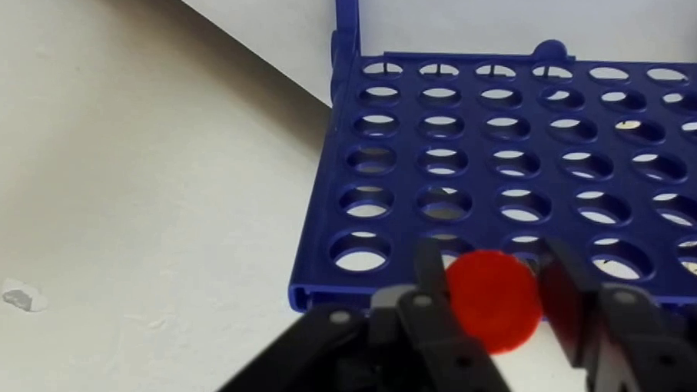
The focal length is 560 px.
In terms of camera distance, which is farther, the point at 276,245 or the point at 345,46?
the point at 276,245

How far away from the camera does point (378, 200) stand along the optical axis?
0.826 ft

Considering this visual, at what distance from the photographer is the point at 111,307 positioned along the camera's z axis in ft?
1.022

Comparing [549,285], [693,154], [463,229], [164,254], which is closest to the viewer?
[549,285]

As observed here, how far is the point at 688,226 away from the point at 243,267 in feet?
0.835

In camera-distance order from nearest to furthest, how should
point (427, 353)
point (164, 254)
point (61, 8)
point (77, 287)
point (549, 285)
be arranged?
point (427, 353)
point (549, 285)
point (77, 287)
point (164, 254)
point (61, 8)

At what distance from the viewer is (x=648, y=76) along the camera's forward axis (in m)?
0.316

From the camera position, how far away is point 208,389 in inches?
12.53

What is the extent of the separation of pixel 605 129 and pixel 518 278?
0.156 metres

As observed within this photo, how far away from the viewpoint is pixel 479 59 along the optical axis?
339 millimetres

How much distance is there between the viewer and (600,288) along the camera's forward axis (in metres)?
0.128

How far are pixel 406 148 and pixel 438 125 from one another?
0.030m

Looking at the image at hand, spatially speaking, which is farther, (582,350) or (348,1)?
(348,1)

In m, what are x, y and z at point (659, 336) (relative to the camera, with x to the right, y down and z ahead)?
(0.059, 0.026, 0.102)

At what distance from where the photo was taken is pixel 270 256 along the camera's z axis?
382 mm

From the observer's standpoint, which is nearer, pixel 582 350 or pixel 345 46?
pixel 582 350

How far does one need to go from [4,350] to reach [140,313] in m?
0.063

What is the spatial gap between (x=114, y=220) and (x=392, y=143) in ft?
0.555

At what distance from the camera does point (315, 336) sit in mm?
112

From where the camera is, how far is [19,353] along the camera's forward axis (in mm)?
279

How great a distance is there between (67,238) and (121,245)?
2.7 cm

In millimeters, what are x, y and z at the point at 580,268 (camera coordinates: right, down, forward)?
(59, 19, 140)

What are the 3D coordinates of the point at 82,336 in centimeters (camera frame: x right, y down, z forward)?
(-13.4, 7.1, 29.7)
